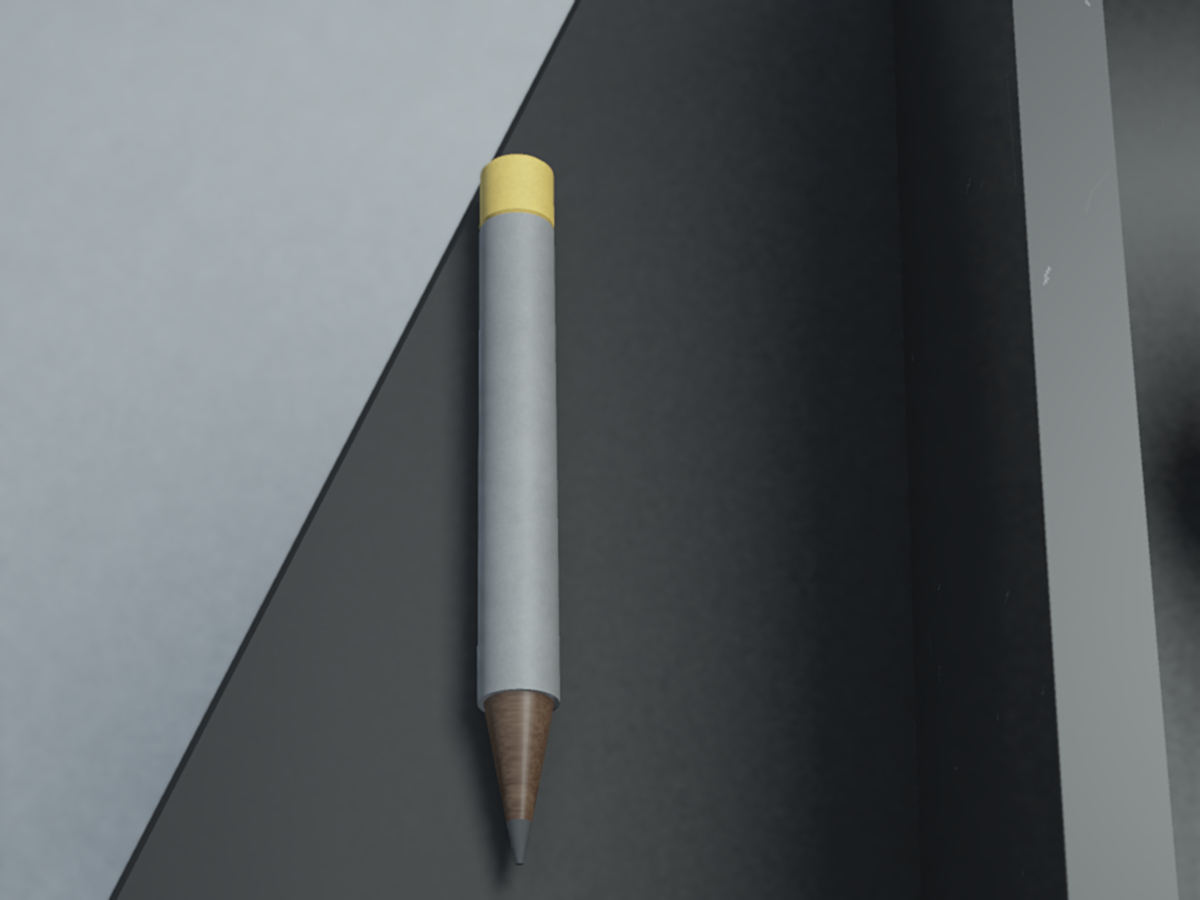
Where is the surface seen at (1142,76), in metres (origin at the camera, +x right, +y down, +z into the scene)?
(0.116, -0.080, 0.494)

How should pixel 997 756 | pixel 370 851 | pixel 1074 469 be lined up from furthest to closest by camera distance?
pixel 370 851
pixel 997 756
pixel 1074 469

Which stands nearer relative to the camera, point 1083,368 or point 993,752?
point 1083,368

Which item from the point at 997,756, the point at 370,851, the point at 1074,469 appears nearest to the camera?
the point at 1074,469

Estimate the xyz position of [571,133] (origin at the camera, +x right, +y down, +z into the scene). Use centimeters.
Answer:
(-0.6, -6.7, 48.8)

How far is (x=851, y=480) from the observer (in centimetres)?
45.1

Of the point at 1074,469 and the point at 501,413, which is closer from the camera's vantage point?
the point at 1074,469

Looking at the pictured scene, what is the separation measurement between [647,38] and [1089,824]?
0.252 m

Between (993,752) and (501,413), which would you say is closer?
(993,752)

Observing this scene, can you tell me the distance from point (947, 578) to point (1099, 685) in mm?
94

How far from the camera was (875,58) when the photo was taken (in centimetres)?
49.9

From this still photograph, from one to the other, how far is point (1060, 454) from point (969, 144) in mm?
90

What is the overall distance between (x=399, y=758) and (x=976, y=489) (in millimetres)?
121

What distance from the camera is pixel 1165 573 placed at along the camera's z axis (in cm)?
44.0

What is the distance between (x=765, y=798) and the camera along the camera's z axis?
0.421 meters

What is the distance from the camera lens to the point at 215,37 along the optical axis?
139.1 cm

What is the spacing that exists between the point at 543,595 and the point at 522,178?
91mm

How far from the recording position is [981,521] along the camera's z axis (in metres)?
0.365

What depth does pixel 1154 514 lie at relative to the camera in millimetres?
446

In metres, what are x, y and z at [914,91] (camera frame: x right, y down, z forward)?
(0.063, -0.072, 0.464)

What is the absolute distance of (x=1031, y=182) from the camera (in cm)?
34.0

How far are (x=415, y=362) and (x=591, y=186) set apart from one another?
5.5cm

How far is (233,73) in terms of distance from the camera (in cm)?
137.9
